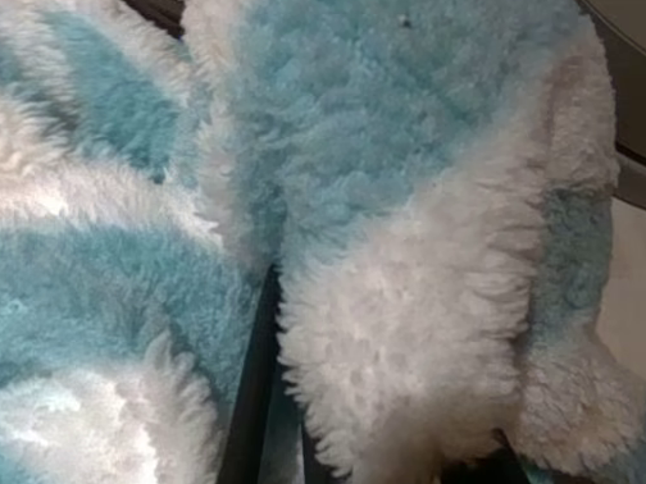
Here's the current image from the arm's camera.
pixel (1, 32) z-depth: 15 centimeters.
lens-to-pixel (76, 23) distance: 16 centimeters.
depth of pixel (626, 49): 19 centimeters.
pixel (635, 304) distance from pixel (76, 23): 15 centimeters.
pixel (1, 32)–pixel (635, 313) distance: 16 centimeters.
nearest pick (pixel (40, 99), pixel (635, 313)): Pixel (40, 99).
